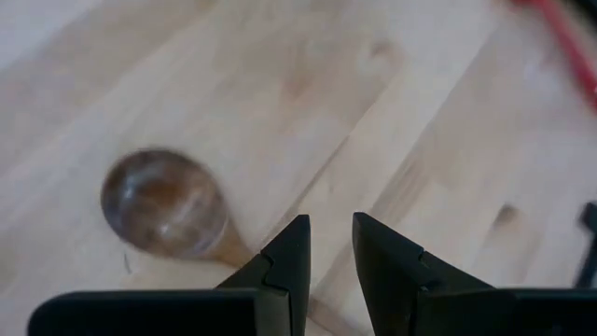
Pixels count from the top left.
How far away from the fingertips is the brown wooden spoon at (164, 208) in cm? Roughly is fine. Digits only. 10
